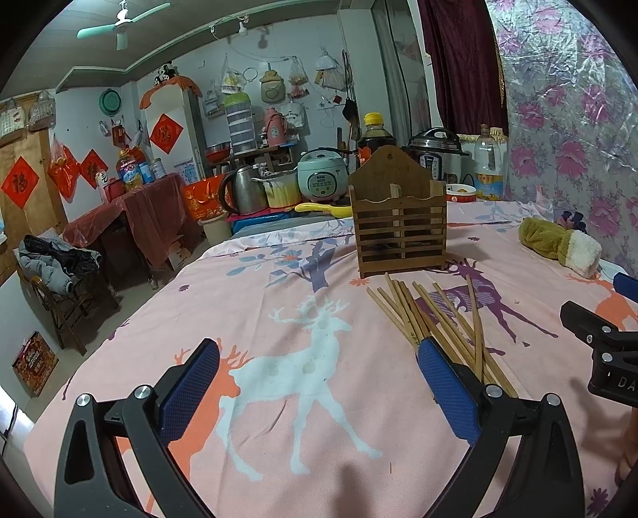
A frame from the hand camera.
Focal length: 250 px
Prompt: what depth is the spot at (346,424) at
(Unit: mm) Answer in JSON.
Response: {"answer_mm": 162}

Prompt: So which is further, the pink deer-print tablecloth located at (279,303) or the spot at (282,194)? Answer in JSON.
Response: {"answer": "spot at (282,194)"}

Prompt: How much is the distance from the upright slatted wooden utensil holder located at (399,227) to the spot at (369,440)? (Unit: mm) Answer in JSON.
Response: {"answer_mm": 284}

